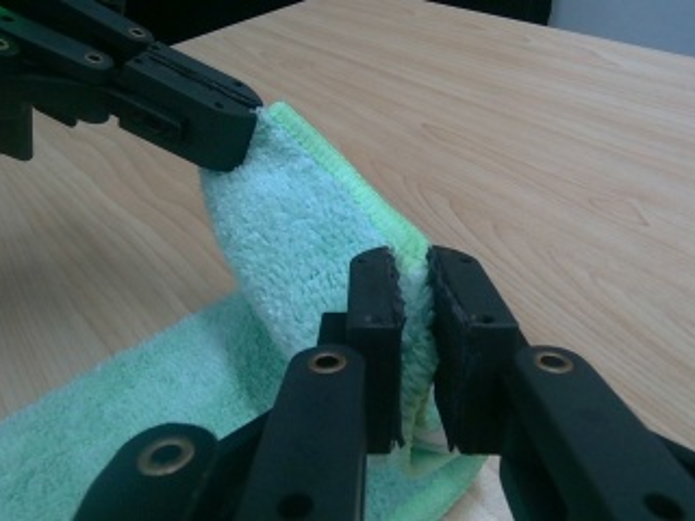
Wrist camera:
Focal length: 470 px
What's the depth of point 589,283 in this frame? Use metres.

0.205m

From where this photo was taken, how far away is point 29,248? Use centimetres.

27.3cm

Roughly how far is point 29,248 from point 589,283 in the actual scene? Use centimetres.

29.5cm

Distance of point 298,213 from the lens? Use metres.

0.141m

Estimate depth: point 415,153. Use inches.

11.7in

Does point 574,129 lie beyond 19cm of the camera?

yes

